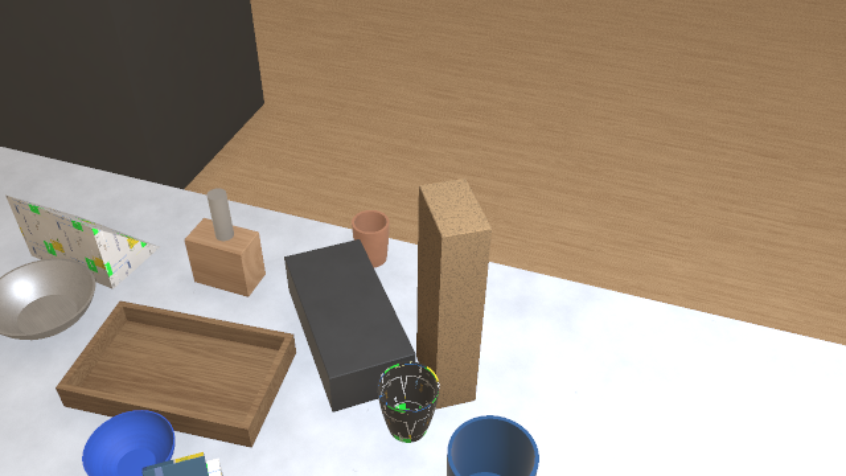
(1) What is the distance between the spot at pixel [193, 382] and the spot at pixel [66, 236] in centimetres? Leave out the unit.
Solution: 26
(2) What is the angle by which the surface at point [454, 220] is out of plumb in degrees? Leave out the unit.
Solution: 90
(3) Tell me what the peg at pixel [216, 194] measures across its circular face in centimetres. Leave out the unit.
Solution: 2
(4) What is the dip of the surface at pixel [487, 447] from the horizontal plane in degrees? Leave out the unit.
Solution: 86
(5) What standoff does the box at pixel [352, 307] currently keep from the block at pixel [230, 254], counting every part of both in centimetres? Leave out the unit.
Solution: 4
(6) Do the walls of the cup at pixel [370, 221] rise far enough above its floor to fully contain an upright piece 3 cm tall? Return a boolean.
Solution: true
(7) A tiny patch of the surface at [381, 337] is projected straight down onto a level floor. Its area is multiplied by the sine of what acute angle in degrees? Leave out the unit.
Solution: 90
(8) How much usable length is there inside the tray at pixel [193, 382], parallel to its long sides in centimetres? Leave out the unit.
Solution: 20
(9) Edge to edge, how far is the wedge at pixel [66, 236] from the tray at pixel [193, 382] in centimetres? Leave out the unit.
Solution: 6
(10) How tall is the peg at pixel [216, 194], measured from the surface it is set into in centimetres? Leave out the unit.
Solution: 6
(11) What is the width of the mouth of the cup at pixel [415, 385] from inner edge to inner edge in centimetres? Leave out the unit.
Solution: 6
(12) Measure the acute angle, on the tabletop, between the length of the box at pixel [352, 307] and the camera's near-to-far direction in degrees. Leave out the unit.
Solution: 22
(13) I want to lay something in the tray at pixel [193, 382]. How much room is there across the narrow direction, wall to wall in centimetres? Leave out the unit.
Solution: 12
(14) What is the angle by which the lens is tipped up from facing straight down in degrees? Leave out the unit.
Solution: 49
